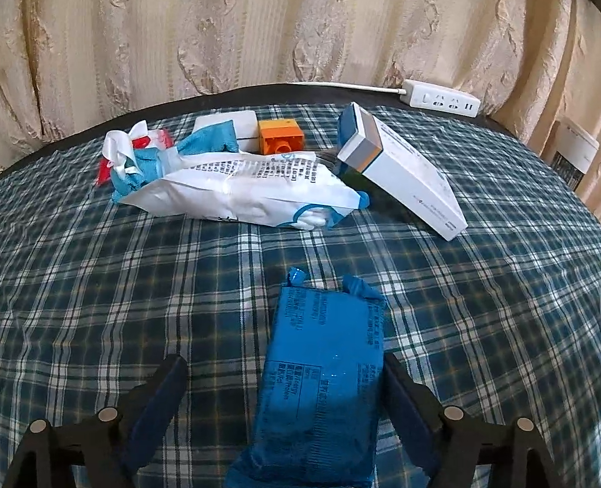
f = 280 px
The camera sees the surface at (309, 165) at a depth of 14.2 centimeters.
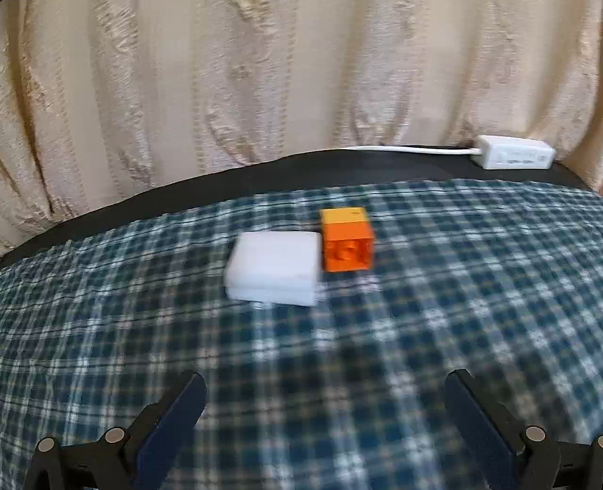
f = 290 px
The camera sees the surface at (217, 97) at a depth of 29.0 centimeters.
